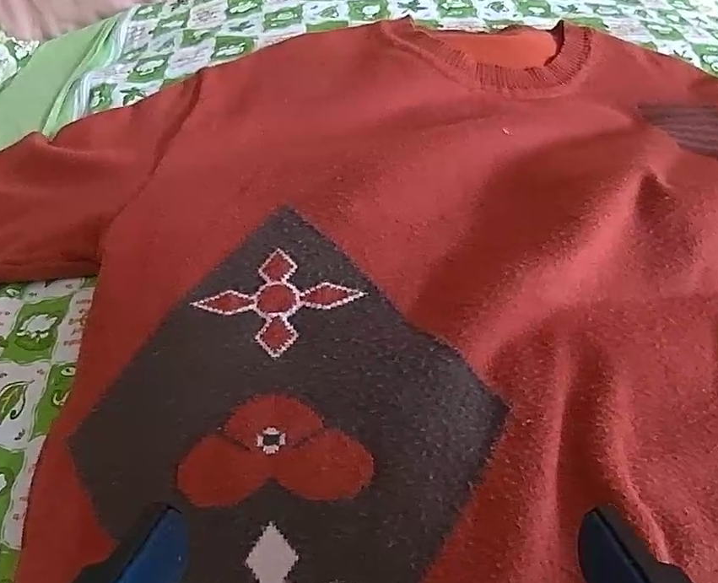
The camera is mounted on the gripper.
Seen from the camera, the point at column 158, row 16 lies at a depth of 50.9 cm.
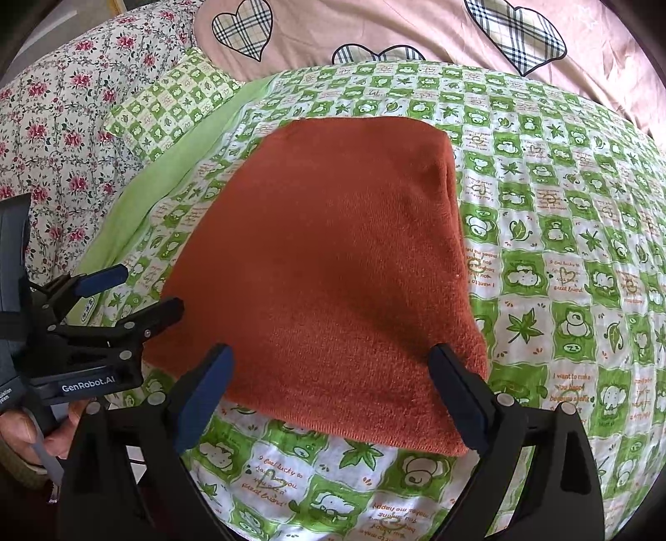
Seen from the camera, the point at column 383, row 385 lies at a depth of 11.9 cm.
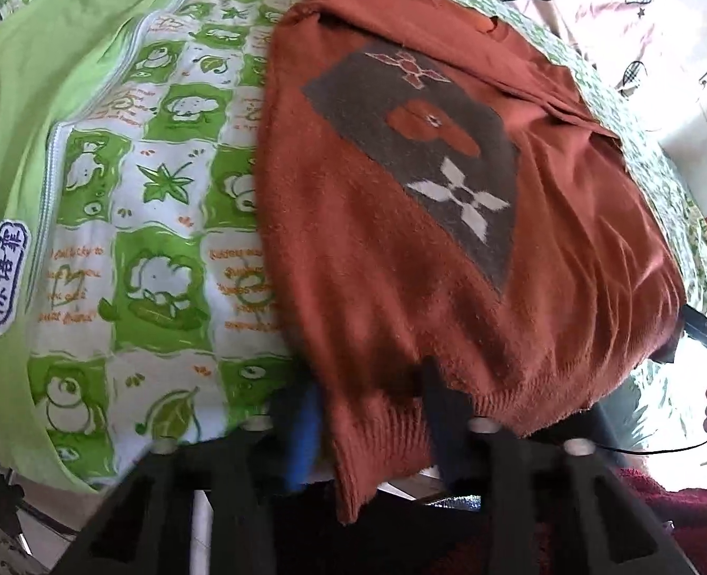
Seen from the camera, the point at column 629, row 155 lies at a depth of 40.7 cm.
